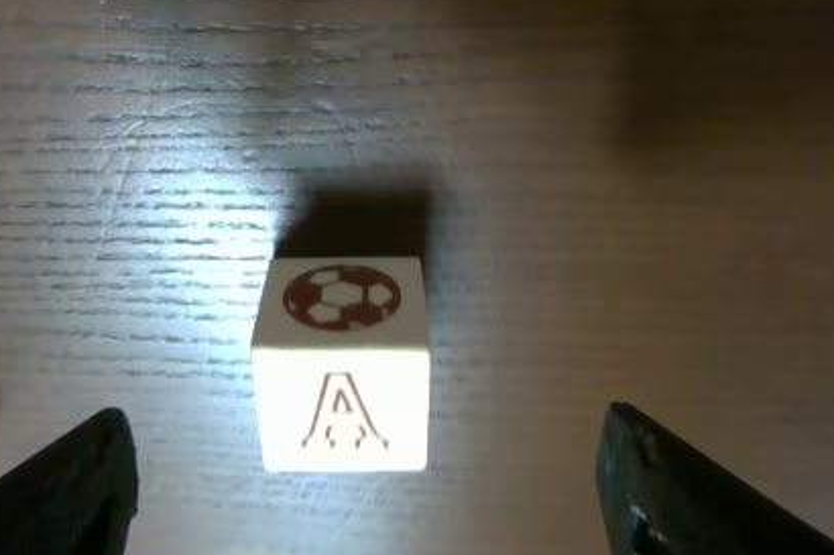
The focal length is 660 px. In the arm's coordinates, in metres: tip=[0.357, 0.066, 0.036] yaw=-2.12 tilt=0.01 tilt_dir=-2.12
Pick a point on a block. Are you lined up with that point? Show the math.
Block: at (340, 338)
Where the gripper would land: (352, 382)
Error right in the picture ~ -0.002 m
Error up in the picture ~ 0.006 m
Picture right, in the arm's axes = (cos(yaw), sin(yaw)) = (cos(-2.12), sin(-2.12)) = (-0.522, -0.853)
Picture up, in the arm's axes = (-sin(yaw), cos(yaw)) = (0.853, -0.522)
Move = error right * picture right + error up * picture up = -0.002 * (-0.522, -0.853) + 0.006 * (0.853, -0.522) = (0.006, -0.001) m
New position = tip + move = (0.357, 0.066) + (0.006, -0.001) = (0.363, 0.065) m
Distance to move = sqrt(0.006**2 + (-0.001)**2) = 0.006 m
Lined up (within 0.02 m)? 0.006 < 0.02, so yes
